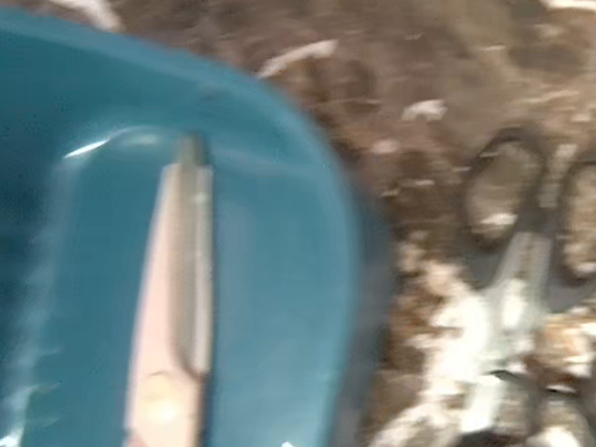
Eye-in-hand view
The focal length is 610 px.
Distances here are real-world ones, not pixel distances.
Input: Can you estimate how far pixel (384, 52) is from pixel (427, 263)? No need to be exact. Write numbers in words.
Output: seven centimetres
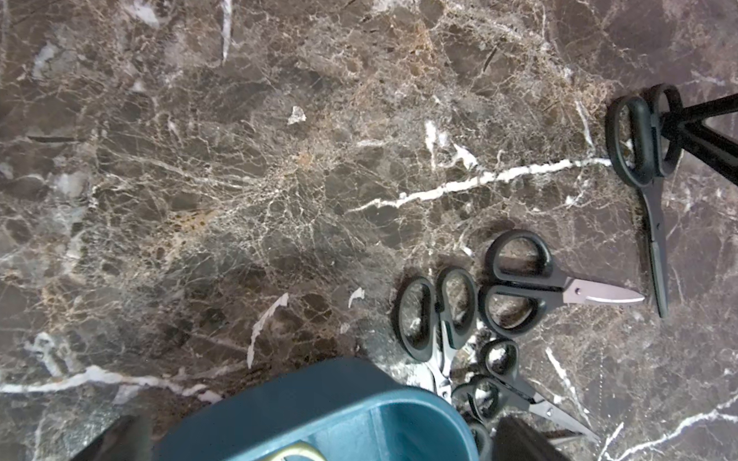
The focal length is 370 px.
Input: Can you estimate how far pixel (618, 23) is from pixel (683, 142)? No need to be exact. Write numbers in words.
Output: ten centimetres
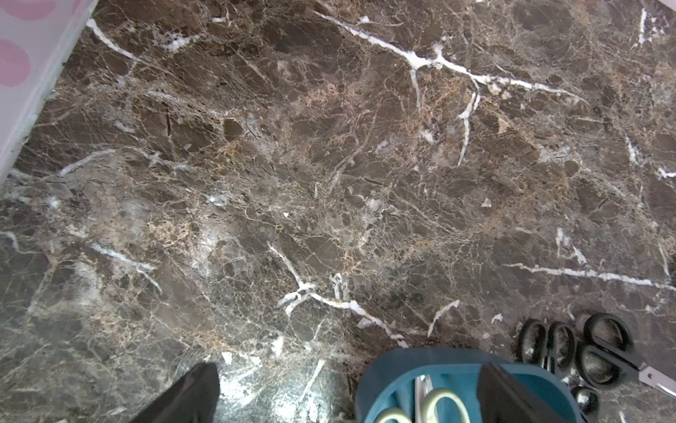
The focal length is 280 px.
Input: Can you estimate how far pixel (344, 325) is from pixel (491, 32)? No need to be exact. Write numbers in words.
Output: thirty centimetres
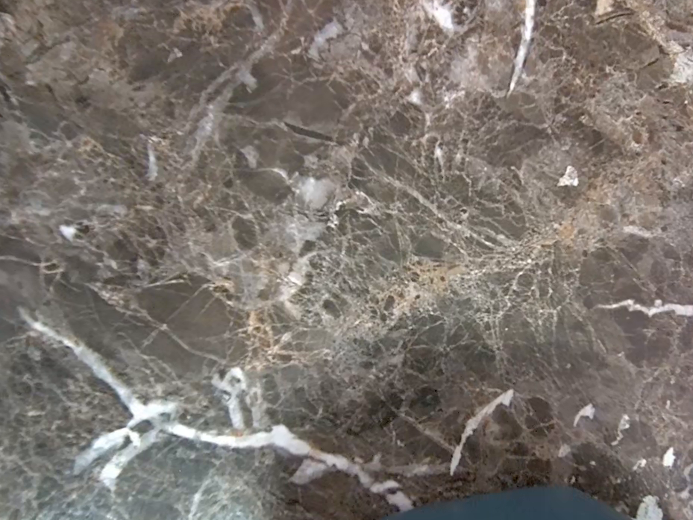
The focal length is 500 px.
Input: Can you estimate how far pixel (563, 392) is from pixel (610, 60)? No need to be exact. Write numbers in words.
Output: fourteen centimetres
